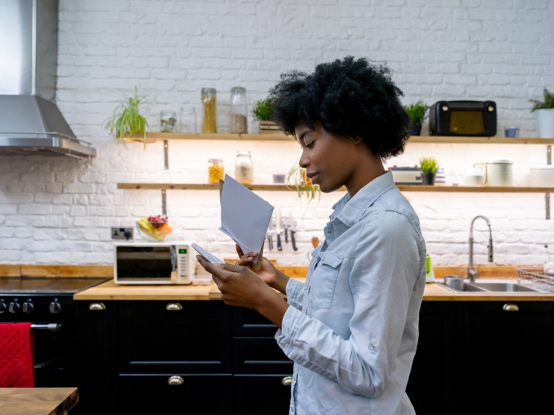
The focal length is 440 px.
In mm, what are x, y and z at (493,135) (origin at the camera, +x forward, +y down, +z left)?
(2984, -494, -1495)

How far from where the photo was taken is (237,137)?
291 cm

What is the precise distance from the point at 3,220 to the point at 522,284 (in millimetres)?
3566

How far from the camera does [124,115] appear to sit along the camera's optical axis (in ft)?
9.46

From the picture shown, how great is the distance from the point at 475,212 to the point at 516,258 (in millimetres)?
449

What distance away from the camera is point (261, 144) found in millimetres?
3152

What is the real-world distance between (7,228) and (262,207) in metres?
2.76

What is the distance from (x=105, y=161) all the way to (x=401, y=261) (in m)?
2.77

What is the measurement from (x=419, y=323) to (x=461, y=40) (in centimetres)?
212

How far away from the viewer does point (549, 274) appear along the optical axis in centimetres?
283

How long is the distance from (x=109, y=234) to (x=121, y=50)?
52.0 inches

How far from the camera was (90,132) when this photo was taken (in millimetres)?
3132

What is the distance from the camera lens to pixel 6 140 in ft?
8.39

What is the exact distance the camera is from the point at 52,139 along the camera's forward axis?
100 inches

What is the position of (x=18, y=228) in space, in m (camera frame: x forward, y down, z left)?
(3.11, 0.15, 1.83)

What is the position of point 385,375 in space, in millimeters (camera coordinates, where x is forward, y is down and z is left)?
(815, 316, -204)

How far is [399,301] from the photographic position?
82 cm

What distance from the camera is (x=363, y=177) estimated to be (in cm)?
99
